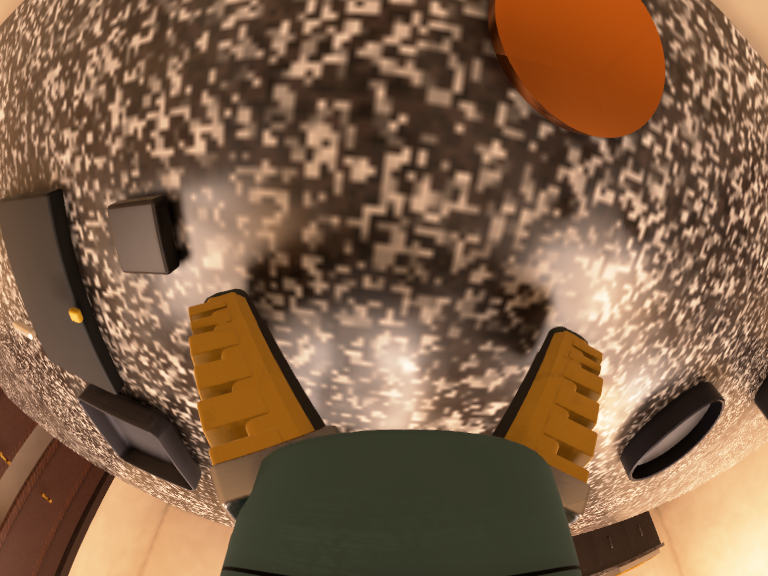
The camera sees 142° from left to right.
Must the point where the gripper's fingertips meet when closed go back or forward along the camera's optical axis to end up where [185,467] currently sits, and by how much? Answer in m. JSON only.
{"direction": "forward", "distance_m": 0.063}

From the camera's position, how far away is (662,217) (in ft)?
0.305

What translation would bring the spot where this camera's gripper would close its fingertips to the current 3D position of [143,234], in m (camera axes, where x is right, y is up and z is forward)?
(-0.102, 0.042, -0.021)

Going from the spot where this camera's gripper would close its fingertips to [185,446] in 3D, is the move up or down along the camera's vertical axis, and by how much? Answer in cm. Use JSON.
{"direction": "down", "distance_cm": 10.2}

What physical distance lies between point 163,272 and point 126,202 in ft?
0.111

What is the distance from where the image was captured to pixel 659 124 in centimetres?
7.5

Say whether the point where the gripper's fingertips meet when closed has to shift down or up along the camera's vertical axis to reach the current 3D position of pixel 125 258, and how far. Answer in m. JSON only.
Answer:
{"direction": "up", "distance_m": 0.034}

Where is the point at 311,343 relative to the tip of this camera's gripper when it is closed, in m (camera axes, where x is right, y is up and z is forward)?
(-0.037, -0.003, 0.012)

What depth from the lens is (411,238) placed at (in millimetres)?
105

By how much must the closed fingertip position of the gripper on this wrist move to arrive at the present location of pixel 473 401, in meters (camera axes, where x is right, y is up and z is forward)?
(0.038, -0.035, 0.027)

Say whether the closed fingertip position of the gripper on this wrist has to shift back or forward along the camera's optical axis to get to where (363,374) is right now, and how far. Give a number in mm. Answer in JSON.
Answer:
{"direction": "forward", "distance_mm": 20}

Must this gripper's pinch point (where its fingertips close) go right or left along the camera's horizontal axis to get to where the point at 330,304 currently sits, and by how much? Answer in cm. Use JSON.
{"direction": "left", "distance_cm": 2.7}

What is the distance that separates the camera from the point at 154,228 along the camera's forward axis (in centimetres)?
9.4

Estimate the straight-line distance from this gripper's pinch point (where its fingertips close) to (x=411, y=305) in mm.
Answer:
15

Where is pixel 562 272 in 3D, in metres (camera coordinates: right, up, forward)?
(0.070, 0.006, 0.108)

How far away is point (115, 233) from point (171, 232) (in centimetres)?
2.9

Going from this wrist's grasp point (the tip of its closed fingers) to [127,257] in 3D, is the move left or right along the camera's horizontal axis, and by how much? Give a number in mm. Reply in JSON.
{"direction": "left", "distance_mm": 116}

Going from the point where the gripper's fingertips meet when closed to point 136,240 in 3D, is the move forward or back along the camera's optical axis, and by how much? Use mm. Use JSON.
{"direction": "back", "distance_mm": 19}

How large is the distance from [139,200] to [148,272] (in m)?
0.031

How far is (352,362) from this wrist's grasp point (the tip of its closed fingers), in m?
0.028
